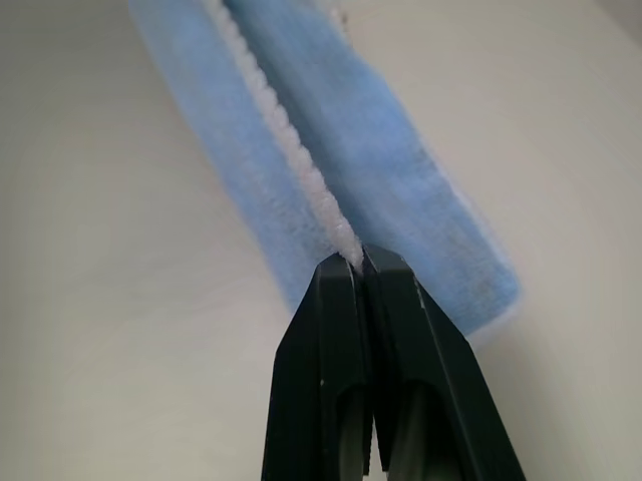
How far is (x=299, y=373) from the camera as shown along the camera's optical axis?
61mm

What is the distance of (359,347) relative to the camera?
6.2 centimetres

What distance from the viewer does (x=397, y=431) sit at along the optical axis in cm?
6.2

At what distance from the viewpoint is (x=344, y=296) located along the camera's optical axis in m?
0.071

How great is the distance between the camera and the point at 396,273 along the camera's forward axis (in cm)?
7.5

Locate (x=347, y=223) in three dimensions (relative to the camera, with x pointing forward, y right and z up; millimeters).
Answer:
(94, 7, 4)

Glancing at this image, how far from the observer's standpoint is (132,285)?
181 mm

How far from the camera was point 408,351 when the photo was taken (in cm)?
6.0

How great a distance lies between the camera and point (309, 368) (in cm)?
6.1

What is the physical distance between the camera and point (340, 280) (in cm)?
7.5
